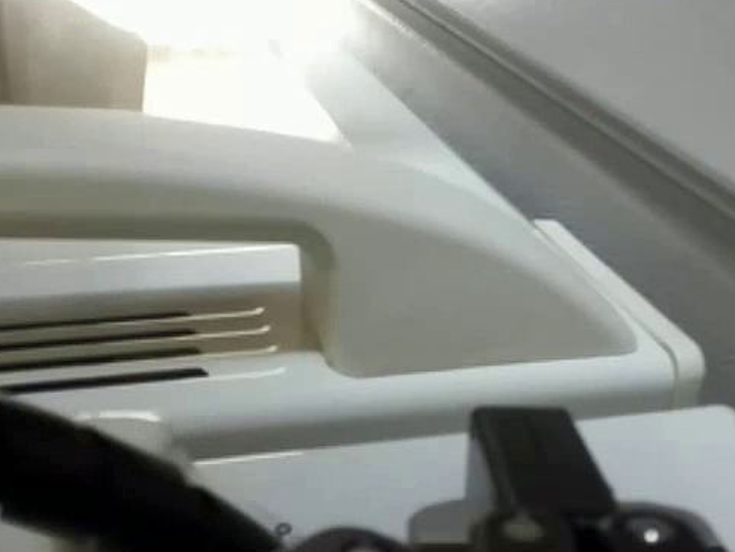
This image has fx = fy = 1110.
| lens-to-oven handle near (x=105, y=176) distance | 19.1 cm |
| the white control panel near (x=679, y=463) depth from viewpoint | 19.6 cm |
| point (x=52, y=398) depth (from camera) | 20.3 cm |
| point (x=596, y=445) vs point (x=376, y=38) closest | point (x=596, y=445) |
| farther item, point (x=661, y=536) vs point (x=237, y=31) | point (x=237, y=31) |
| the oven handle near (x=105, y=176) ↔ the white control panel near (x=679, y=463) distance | 11.2 cm |
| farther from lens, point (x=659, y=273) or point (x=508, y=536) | point (x=659, y=273) |
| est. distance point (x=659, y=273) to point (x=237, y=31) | 59.4 cm |
